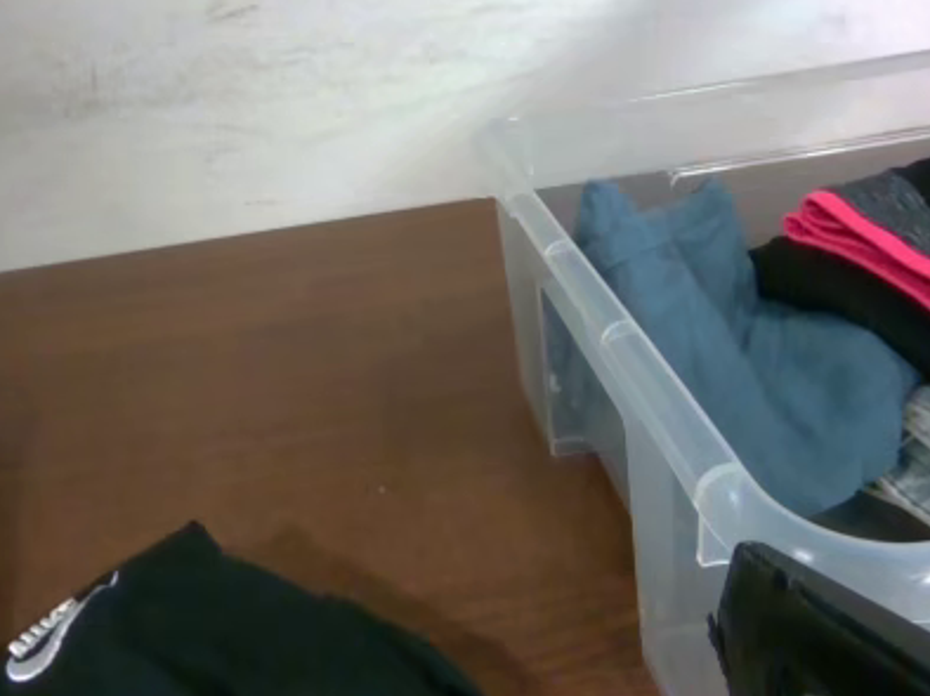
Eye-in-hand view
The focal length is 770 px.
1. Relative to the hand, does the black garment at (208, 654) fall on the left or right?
Left
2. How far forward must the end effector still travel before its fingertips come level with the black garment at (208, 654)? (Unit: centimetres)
Roughly 9.7 cm
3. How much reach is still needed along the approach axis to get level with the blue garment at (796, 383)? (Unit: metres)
Roughly 0.174 m
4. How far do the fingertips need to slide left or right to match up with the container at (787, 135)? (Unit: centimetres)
Right 20.0 cm
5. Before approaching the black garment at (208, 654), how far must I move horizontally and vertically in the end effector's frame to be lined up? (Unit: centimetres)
Left 4.6 cm, down 12.7 cm
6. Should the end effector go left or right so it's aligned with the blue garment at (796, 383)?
Right
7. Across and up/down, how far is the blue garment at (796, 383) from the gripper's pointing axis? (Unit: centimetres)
Right 16.4 cm, down 7.5 cm
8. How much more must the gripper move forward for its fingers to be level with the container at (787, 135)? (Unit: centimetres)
Roughly 28.4 cm
